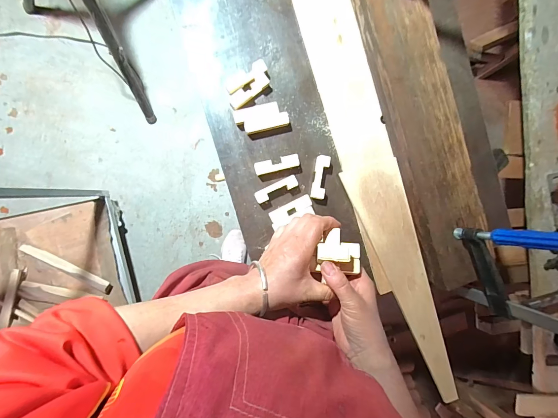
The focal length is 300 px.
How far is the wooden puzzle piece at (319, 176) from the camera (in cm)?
54.9
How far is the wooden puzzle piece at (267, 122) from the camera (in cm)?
53.4
